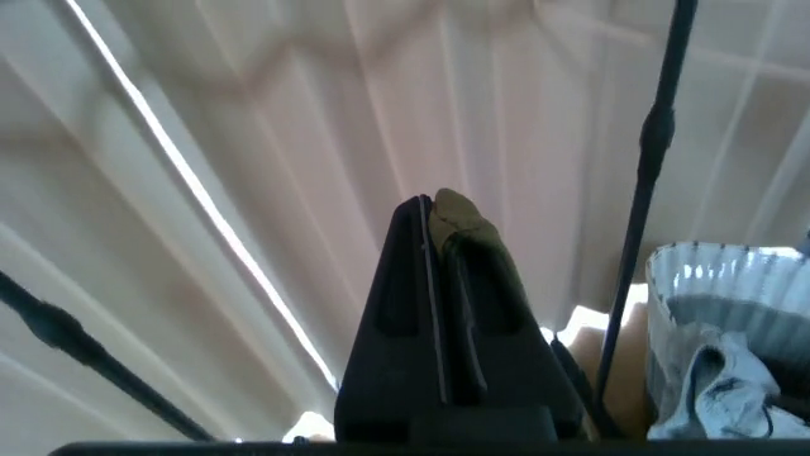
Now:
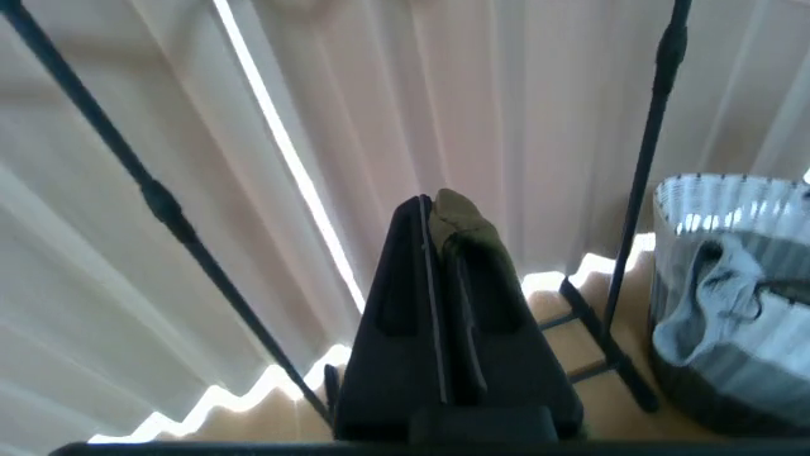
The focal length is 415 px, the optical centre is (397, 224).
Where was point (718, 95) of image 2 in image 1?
[714, 151]
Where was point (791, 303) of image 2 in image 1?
[806, 425]
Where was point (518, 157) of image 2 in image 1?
[495, 224]
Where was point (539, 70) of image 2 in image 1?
[514, 135]
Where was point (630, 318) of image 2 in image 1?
[625, 385]
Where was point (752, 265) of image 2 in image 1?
[760, 371]
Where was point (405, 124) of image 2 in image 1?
[361, 202]
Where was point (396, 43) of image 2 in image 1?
[345, 118]
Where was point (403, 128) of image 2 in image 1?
[359, 206]
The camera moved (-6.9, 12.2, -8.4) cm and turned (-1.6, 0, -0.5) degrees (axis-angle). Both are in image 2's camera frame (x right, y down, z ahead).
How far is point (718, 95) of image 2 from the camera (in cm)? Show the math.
Same point in image 1: (714, 151)
Lens distortion: small
Corrected for the turn = (714, 151) rotated by (1.6, 0, 0.5) degrees = (716, 142)
Disparity in y = 142 - 95 = 47 px
Pixels from centre = 142 - 224 = -82 px
Depth = (focal length * move down - pixels from centre * move ahead) / disparity = (415 * 12.2 - (-82) * (-8.4)) / 47 = (5063 - 688.8) / 47 = 4374.2 / 47 = 93.1 cm
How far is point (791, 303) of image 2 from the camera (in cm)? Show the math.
Same point in image 1: (806, 425)
Lens distortion: too large to triangulate
Estimated depth ≈ 60.0 cm
